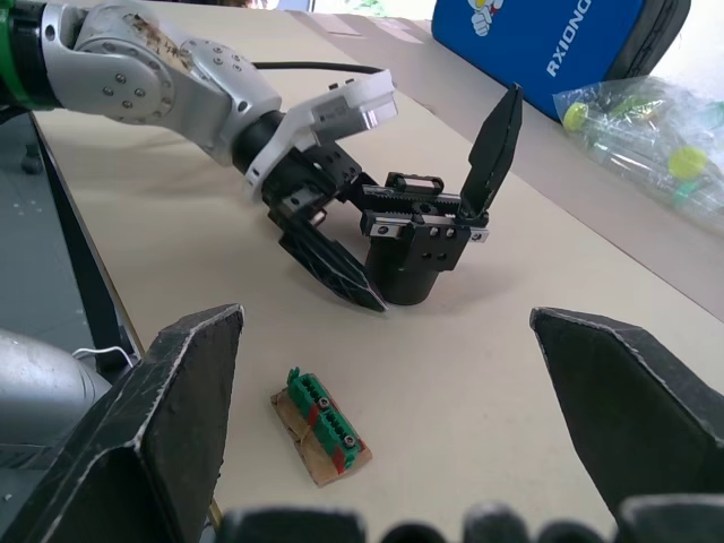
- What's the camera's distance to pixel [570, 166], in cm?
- 52.6 cm
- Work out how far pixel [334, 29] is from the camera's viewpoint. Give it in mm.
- 706 mm
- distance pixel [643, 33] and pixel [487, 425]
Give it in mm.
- 563 mm
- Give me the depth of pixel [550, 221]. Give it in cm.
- 41.9 cm
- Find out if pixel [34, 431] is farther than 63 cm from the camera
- No
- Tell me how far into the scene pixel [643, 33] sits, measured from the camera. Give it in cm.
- 54.5 cm
